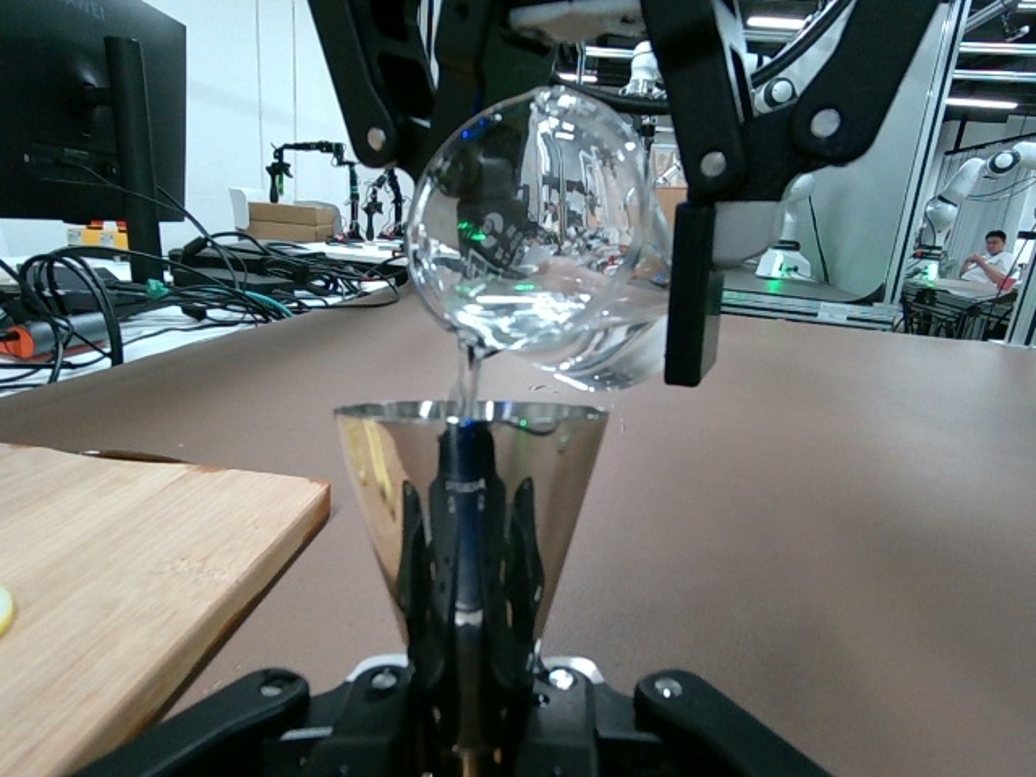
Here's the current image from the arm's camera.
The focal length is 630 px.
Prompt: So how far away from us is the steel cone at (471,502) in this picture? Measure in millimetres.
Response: 95 millimetres

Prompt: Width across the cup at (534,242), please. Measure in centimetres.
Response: 6.6 centimetres

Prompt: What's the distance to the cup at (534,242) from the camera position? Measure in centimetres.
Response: 15.0 centimetres

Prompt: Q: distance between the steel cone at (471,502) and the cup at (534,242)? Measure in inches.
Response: 3.0 inches

